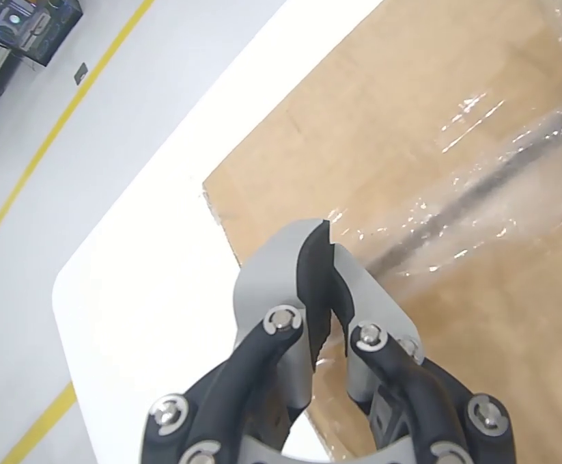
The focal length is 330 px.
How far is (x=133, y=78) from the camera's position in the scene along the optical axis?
5.981 ft

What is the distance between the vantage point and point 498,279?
11.8 cm

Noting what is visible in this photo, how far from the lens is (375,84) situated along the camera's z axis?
0.167 m

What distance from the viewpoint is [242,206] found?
201 millimetres

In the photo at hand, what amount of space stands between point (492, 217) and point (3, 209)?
117.73 inches

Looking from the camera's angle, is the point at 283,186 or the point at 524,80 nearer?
the point at 524,80

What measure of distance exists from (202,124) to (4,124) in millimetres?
3011

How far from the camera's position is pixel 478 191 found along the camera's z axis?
0.418 feet

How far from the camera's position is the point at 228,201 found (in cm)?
20.9

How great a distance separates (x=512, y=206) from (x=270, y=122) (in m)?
0.141

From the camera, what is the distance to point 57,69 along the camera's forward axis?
2.365 meters

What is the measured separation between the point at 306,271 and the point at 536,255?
0.091 meters

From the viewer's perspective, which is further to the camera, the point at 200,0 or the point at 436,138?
the point at 200,0

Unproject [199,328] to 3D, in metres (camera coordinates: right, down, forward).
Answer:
(-0.101, 0.121, 0.421)

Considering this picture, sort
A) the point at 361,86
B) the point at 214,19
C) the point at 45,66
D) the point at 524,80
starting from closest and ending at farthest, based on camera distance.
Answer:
the point at 524,80
the point at 361,86
the point at 214,19
the point at 45,66

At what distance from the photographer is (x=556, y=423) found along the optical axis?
0.323ft

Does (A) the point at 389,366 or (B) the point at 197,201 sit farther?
(B) the point at 197,201

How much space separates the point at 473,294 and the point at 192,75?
1691mm

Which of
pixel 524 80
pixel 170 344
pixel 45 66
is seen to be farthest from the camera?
pixel 45 66

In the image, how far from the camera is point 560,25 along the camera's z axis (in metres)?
0.121

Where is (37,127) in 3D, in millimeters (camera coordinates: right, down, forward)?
(-1601, -686, 2342)

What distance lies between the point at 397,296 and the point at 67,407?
1.968 m

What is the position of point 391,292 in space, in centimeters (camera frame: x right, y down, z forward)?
(4.9, 2.7, 14.0)
